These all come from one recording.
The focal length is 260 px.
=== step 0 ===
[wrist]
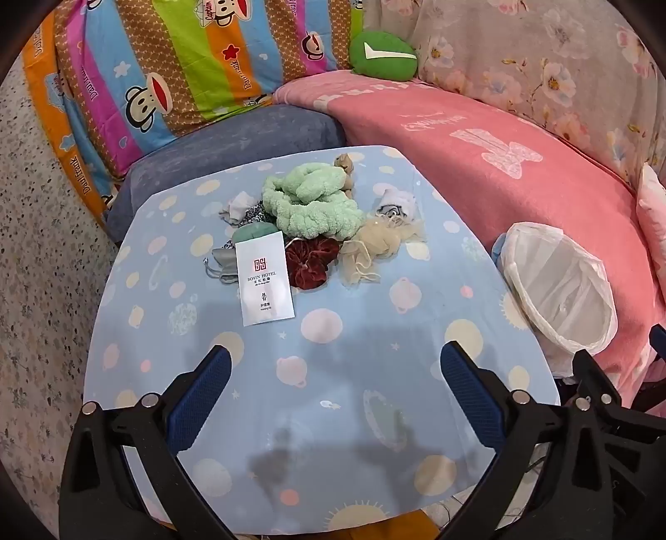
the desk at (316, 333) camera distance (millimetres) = 288
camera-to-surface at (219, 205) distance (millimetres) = 454
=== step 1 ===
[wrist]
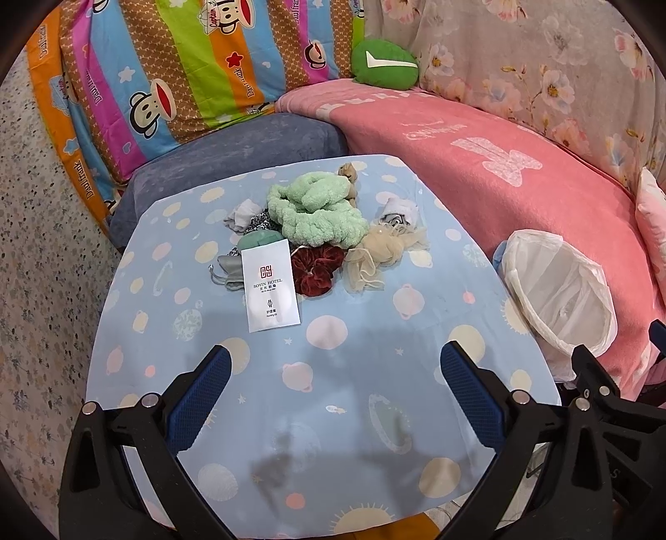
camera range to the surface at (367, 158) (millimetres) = 582
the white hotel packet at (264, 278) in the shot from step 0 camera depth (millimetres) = 311
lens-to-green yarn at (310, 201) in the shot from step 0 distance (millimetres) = 338
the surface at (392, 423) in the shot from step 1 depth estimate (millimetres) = 223
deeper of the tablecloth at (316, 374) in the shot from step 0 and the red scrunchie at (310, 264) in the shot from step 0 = red scrunchie
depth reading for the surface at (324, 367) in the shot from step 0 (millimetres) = 262
